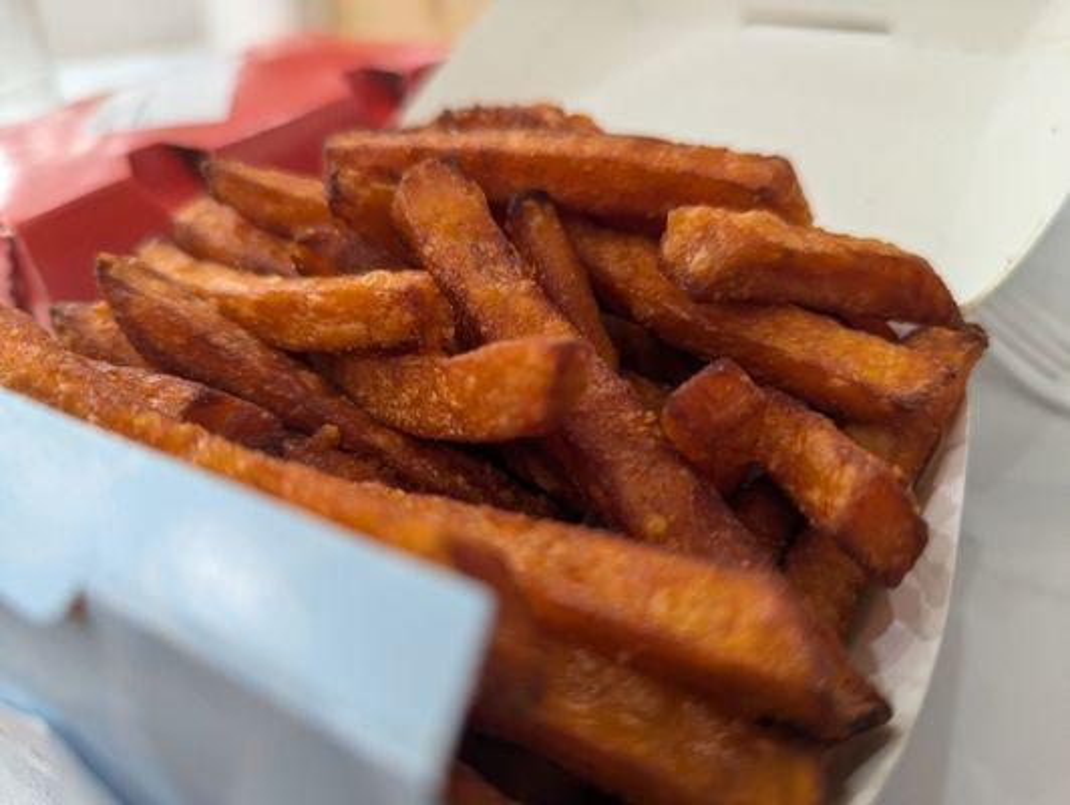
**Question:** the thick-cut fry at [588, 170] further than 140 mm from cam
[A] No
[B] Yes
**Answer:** [B] Yes

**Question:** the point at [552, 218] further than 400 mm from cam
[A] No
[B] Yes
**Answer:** [A] No

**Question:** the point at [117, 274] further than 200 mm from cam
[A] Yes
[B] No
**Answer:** [A] Yes

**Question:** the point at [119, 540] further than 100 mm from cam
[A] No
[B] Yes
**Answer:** [B] Yes

